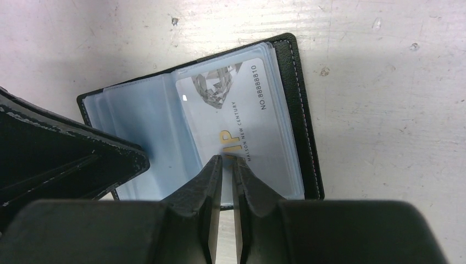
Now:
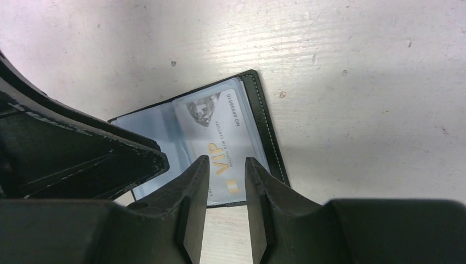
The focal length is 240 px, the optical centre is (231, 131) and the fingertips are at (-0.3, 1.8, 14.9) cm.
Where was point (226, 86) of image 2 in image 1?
[251, 53]
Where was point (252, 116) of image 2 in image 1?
[284, 97]
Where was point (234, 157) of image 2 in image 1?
[255, 149]
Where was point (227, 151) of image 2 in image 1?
[245, 141]
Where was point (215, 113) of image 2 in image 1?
[232, 90]
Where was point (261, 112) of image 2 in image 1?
[296, 92]
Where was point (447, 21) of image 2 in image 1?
out of view
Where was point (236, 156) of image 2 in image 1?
[256, 148]
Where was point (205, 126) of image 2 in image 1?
[217, 108]
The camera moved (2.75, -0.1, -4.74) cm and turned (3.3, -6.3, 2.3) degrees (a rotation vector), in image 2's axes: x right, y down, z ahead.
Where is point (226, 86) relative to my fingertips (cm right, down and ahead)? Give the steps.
Match in image 1: (251, 53)
Lens distortion: small
With the camera's turn undone = (251, 53) rotated by (-3.3, 6.3, -2.3) degrees = (274, 66)
Parallax in x = 274 − 226 = 48 px
Pixels from centre = 274 − 231 = 43 px
Depth = (focal length × move right − pixels from centre × move ahead) / parallax = (240 × 2.75 − 43 × (-4.74)) / 48 = (660 − (-203.82)) / 48 = 863.82 / 48 = 18.0 cm
Right of the camera = (x − centre x) × depth / focal length = (226 − 231) × 18.0 / 240 = -0.4 cm
Down from the camera = (y − centre y) × depth / focal length = (86 − 131) × 18.0 / 240 = -3.4 cm
Offset = (right, down, depth) − fingertips = (-0.4, -3.4, 18.0) − (-0.3, 1.8, 14.9) = (-0.1, -5.2, 3.1) cm
Between the fingers? no
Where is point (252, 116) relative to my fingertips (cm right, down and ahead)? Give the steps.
Match in image 1: (284, 97)
Lens distortion: small
With the camera's turn undone = (284, 97) rotated by (-3.3, 6.3, -2.3) degrees = (311, 108)
Parallax in x = 311 − 252 = 59 px
Pixels from centre = 311 − 231 = 80 px
Depth = (focal length × move right − pixels from centre × move ahead) / parallax = (240 × 2.75 − 80 × (-4.74)) / 59 = (660 − (-379.2)) / 59 = 1039.2 / 59 = 17.6 cm
Right of the camera = (x − centre x) × depth / focal length = (252 − 231) × 17.6 / 240 = 1.5 cm
Down from the camera = (y − centre y) × depth / focal length = (116 − 131) × 17.6 / 240 = -1.1 cm
Offset = (right, down, depth) − fingertips = (1.5, -1.1, 17.6) − (-0.3, 1.8, 14.9) = (1.8, -2.9, 2.7) cm
Between the fingers? no
